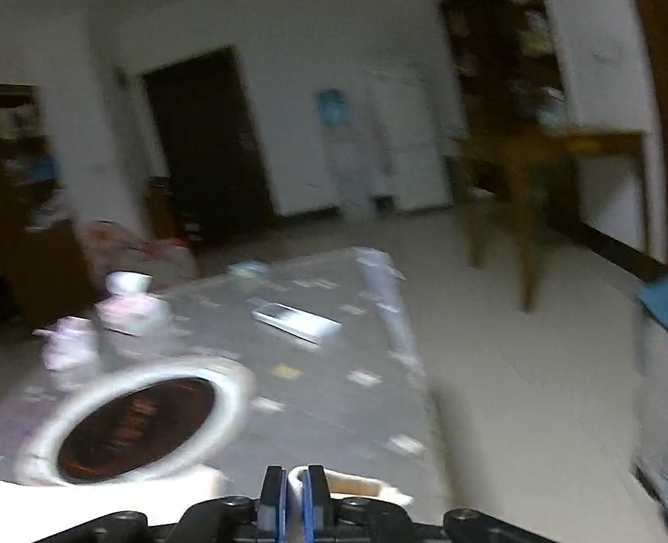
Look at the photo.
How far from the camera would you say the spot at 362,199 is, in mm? 4957 mm
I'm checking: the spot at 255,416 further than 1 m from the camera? No
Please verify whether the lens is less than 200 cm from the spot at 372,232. No
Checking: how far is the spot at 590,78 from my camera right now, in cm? 229.1 cm
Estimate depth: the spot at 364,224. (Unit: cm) 461.0 cm
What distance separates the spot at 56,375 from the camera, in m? 0.762 m
